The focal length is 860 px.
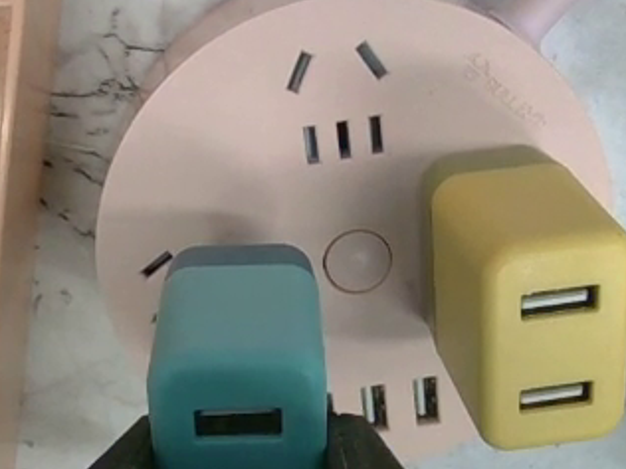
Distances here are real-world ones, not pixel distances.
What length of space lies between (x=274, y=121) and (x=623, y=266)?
6.9 centimetres

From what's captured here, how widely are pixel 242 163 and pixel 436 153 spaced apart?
38 mm

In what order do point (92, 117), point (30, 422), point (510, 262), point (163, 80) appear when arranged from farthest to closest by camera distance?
1. point (30, 422)
2. point (92, 117)
3. point (163, 80)
4. point (510, 262)

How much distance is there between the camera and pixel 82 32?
7.29 inches

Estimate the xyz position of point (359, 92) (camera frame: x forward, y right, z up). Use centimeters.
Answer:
(16.6, 0.9, 2.6)

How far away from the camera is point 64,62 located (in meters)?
0.19

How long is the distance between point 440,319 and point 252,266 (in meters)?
0.04

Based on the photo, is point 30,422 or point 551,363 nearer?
point 551,363

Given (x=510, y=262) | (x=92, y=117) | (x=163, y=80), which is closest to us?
(x=510, y=262)

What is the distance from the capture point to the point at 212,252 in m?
0.15

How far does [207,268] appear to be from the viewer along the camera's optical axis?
140 mm

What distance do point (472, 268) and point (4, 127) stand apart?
0.08m

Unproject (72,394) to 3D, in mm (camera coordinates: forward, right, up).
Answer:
(218, -62, -42)

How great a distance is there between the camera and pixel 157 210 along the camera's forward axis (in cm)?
17.1

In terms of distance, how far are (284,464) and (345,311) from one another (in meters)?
0.07

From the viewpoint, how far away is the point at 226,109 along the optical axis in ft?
0.54

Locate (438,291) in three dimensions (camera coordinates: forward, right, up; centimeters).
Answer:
(16.4, 2.4, -1.1)

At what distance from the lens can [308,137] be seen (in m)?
0.17

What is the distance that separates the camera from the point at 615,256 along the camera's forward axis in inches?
5.24

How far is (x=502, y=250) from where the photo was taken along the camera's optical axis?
5.23 inches

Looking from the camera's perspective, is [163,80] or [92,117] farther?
[92,117]

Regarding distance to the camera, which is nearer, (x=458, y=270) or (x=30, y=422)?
(x=458, y=270)

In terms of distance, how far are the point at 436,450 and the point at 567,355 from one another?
0.07m
